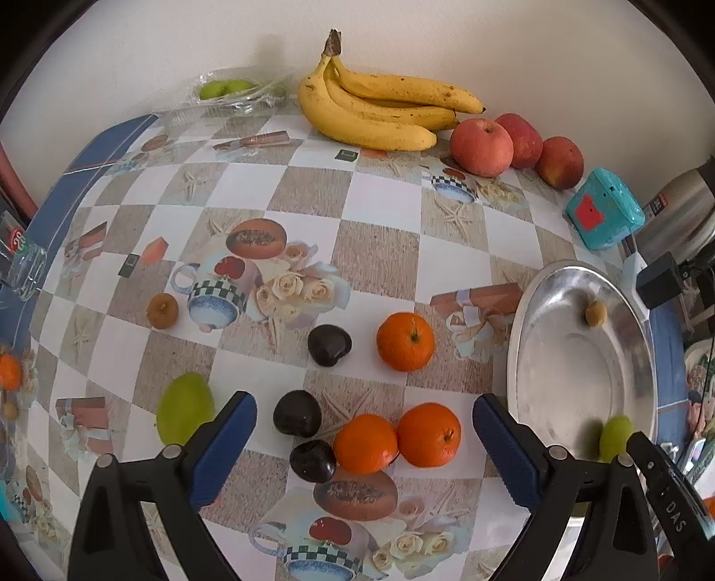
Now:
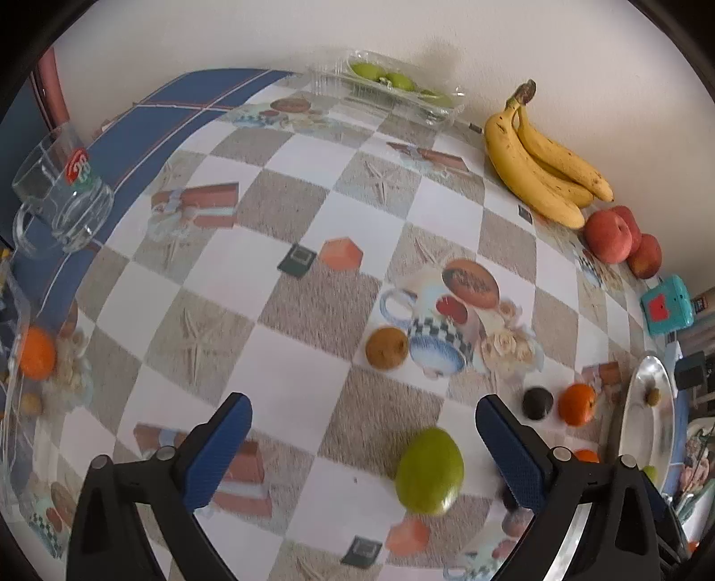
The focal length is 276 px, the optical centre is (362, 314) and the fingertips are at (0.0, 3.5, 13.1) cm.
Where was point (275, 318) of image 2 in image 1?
[114, 309]
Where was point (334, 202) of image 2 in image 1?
[157, 213]
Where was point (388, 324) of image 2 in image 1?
[166, 293]
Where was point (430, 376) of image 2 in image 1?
[205, 330]
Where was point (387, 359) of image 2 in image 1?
[156, 320]
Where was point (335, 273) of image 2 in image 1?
[147, 266]
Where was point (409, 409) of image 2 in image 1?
[187, 361]
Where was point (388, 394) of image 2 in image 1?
[172, 350]
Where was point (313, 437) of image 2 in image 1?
[129, 390]
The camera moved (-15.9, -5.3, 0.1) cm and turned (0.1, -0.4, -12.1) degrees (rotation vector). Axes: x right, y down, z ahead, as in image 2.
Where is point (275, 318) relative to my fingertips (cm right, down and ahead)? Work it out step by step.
In image 1: (114, 309)
Lens distortion: too large to triangulate
Depth ≈ 17.1 cm
Right of the camera ≈ -5.6 cm
Down from the camera ≈ 0.2 cm
From the fingertips = (right, down, depth) - fingertips = (-5.6, 0.2, 17.1) - (0.0, 3.5, 13.1) = (-5.6, -3.3, 4.0) cm
Would closing now pinch that exact spot? no
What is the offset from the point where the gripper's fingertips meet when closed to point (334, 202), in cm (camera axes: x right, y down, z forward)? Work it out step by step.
In image 1: (157, 213)
Lens distortion: too large to triangulate
Depth ≈ 20.8 cm
Right of the camera ≈ -2.2 cm
Down from the camera ≈ -9.0 cm
From the fingertips = (right, down, depth) - fingertips = (-2.2, -9.0, 20.8) - (0.0, 3.5, 13.1) = (-2.2, -12.5, 7.7) cm
Would closing now pinch that exact spot? no
